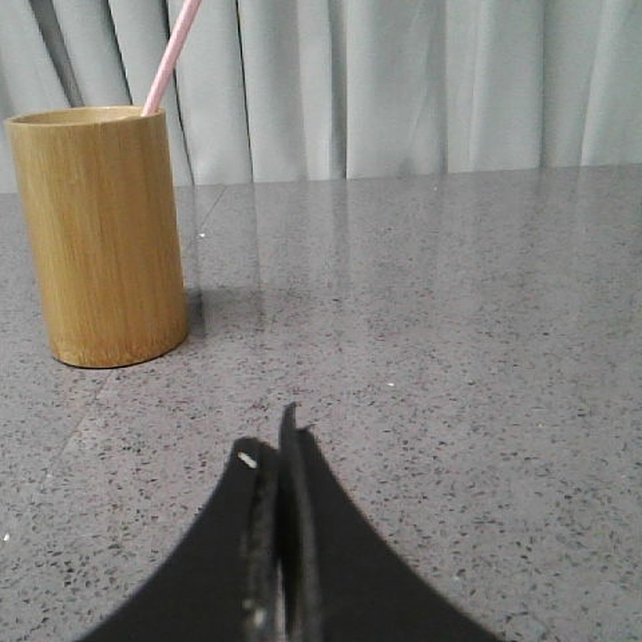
The fingertips would draw even with the bamboo cylinder at (100, 236) after a forward move of 22.4 cm.
The lateral offset of the bamboo cylinder at (100, 236) from the gripper fingertips is 8.6 cm to the left.
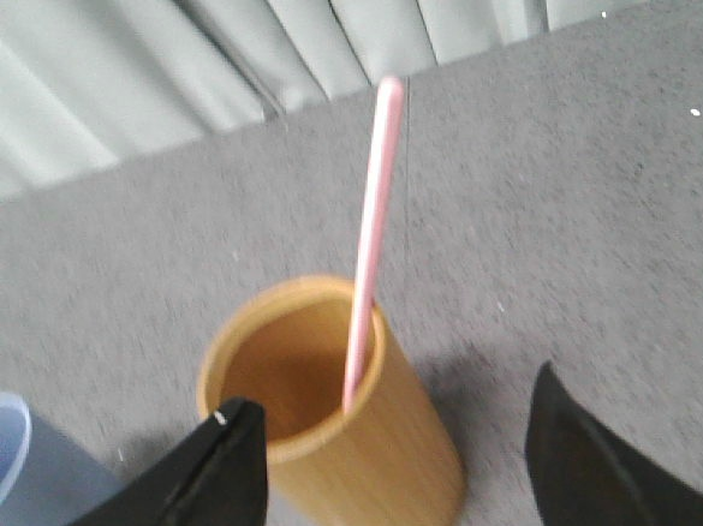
The fingertips would draw even with the chopstick at (368, 239) after a forward move of 10.7 cm.
The lateral offset of the chopstick at (368, 239) from the gripper fingertips is 0.8 cm to the left.
